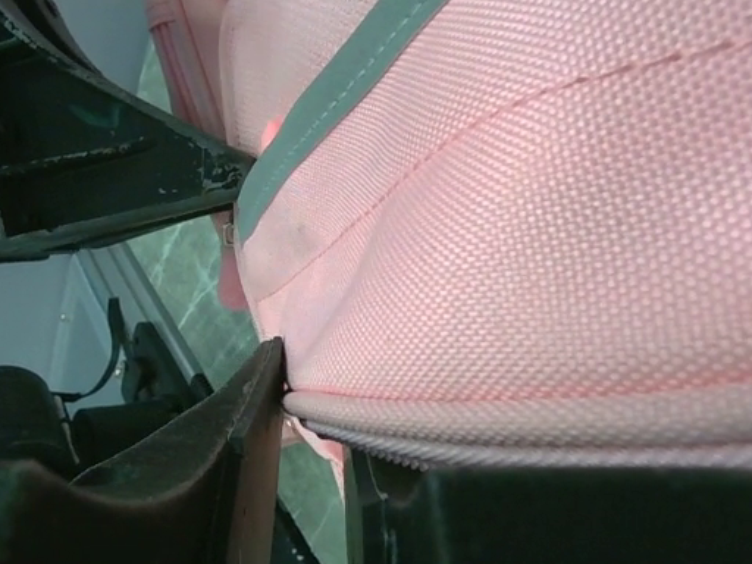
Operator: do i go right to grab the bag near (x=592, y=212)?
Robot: yes
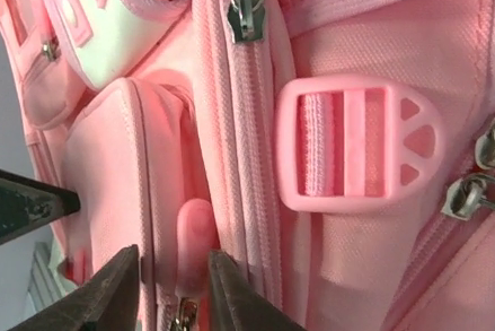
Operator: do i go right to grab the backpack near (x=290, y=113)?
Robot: yes
